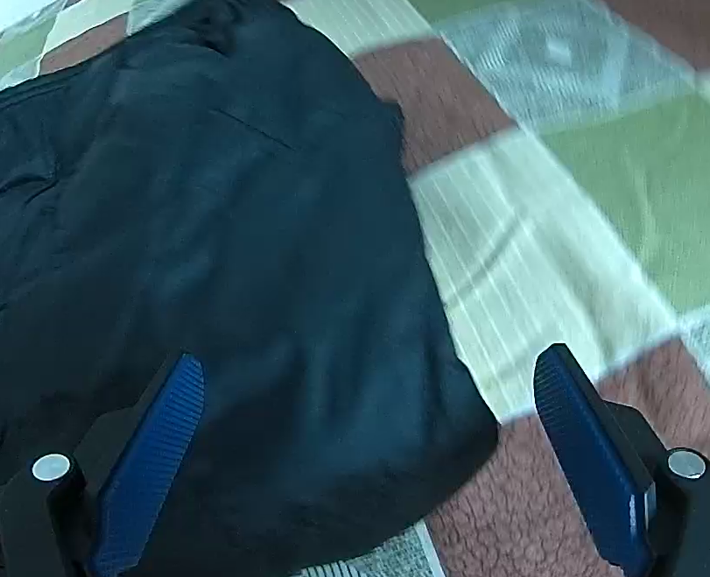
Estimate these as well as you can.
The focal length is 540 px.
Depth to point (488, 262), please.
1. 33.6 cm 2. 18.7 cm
2

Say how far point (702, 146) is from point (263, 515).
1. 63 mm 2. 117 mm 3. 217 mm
3

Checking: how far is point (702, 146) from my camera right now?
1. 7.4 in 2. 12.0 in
1

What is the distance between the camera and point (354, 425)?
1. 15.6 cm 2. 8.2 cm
1

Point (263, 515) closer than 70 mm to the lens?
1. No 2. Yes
1

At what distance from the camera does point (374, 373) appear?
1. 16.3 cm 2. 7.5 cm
1

